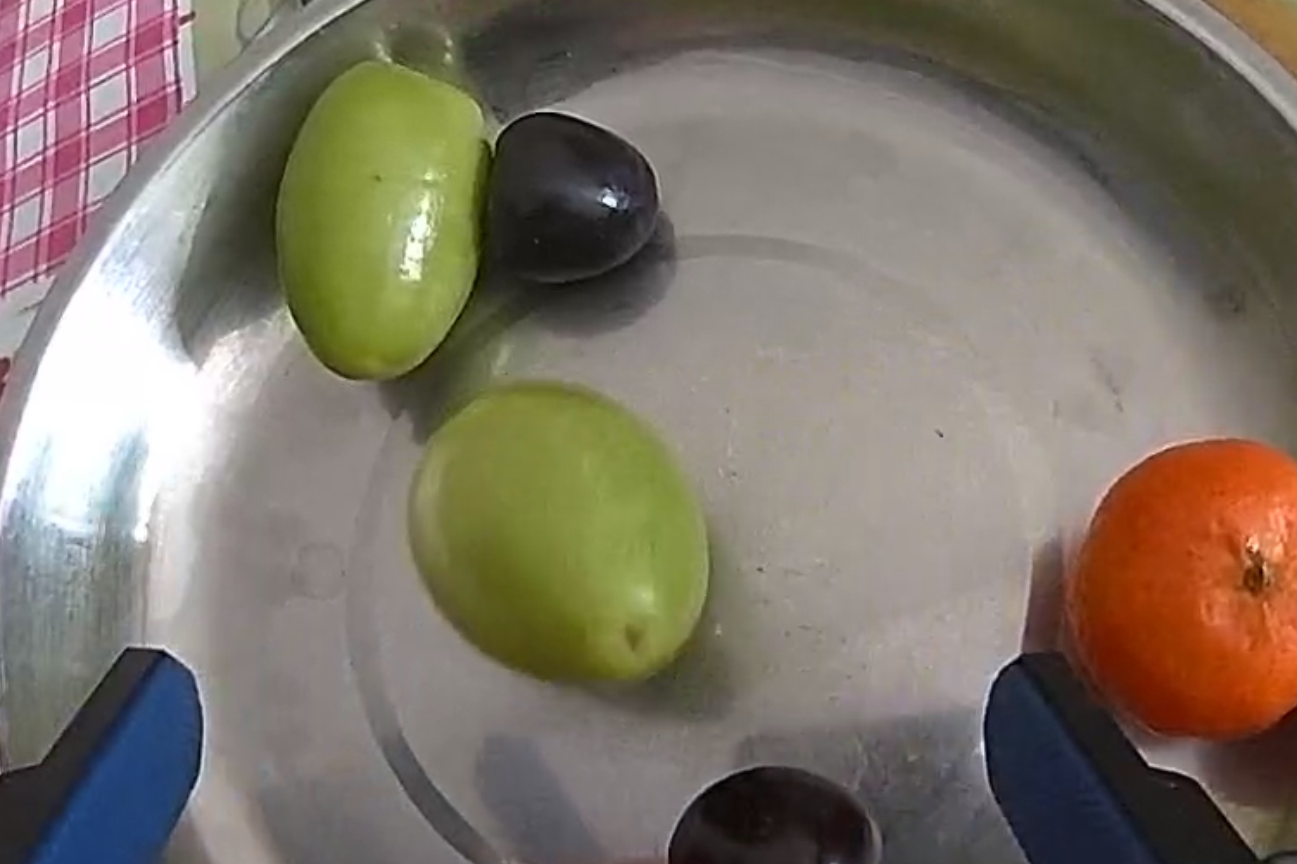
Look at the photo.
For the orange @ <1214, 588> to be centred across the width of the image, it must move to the left.
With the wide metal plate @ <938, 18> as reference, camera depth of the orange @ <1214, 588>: closer.
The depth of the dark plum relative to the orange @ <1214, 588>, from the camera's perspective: farther.
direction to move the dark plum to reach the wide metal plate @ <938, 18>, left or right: right
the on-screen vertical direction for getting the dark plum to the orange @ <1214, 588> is down
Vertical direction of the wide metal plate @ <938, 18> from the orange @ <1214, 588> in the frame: up
